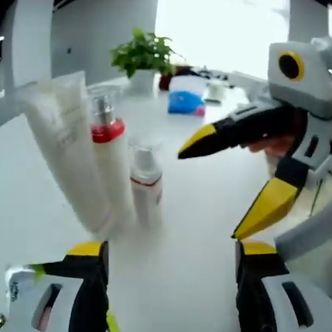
the spot at (168,285) range from camera - 5.9 in
the spot at (218,56) range from camera - 67.0 in
the spot at (108,189) range from camera - 7.2 in
the spot at (121,61) range from camera - 27.9 in
the spot at (290,92) range from camera - 4.3 in
the spot at (189,35) range from camera - 63.9 in
